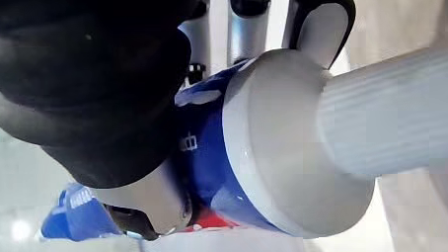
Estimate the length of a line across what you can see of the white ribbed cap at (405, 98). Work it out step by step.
True span ≈ 2.5 cm
Edges: (397, 57), (420, 166)
Span in the image = √((420 - 397)² + (166 - 57)²) = 111 px
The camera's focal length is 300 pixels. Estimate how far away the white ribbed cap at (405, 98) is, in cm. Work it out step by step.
Depth = focal length × true span / span in the image = 300 × 2.5 / 111 = 6.8 cm
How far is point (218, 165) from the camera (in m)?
0.080
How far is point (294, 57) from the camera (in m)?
0.081
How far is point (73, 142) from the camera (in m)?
0.062
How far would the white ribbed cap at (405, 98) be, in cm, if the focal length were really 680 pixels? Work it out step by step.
Depth = focal length × true span / span in the image = 680 × 2.5 / 111 = 15.3 cm
